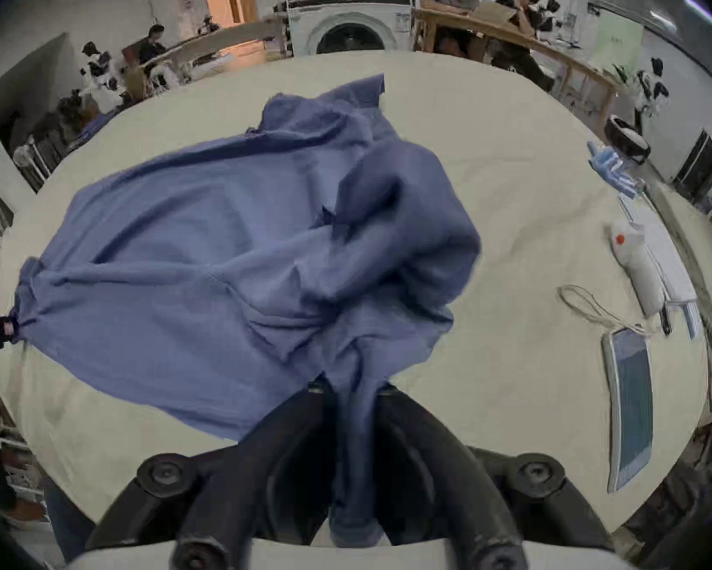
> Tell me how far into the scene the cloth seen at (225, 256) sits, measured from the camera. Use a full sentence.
Relative to the camera, the cloth seen at (225, 256) sits at a depth of 0.23 metres.
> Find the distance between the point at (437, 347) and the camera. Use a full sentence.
The camera is separated from the point at (437, 347) by 0.16 metres.
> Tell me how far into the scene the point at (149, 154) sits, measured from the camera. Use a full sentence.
From where the picture was taken, the point at (149, 154) is about 0.31 metres away.
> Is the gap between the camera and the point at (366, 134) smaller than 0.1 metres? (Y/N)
N.
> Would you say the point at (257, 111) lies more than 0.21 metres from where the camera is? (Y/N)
Y.
